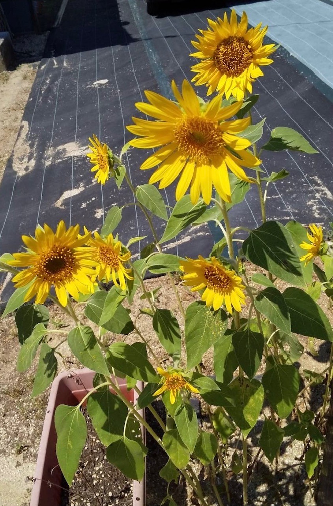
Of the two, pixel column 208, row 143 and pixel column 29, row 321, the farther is pixel column 29, row 321.
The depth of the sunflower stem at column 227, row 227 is 80.1cm.
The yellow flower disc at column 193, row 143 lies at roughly 70.1cm from the camera.
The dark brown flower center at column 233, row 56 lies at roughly 83.6cm from the camera.
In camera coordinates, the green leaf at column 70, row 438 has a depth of 82.6cm.
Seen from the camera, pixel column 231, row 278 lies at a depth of 77.2cm.
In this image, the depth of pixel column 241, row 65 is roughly 83.1cm.
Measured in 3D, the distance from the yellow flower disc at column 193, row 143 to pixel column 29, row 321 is 34.0cm.
